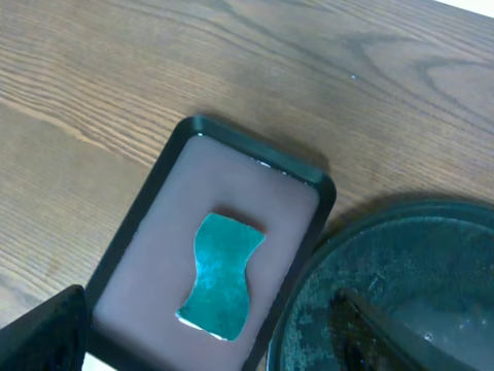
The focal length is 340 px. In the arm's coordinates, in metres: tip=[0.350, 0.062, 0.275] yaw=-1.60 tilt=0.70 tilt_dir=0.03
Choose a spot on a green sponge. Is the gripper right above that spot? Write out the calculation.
Green sponge: pixel (213, 310)
Spot straight below the gripper: (219, 278)
Gap right in the picture ≈ -0.006 m
Gap up in the picture ≈ -0.032 m
Picture right, in the arm's axes = (cos(yaw), sin(yaw)) = (cos(-1.60), sin(-1.60)) = (-0.029, -1.000)
Picture up, in the arm's axes = (-sin(yaw), cos(yaw)) = (1.000, -0.029)
Move = gap right × picture right + gap up × picture up = -0.006 × (-0.029, -1.000) + (-0.032) × (1.000, -0.029) = (-0.032, 0.007) m
Target = tip + move = (0.350, 0.062) + (-0.032, 0.007) = (0.318, 0.069) m
Distance to move = √((-0.032)² + 0.007²) = 0.033 m
Lined up (within 0.02 m)? 0.033 ≥ 0.02, so no
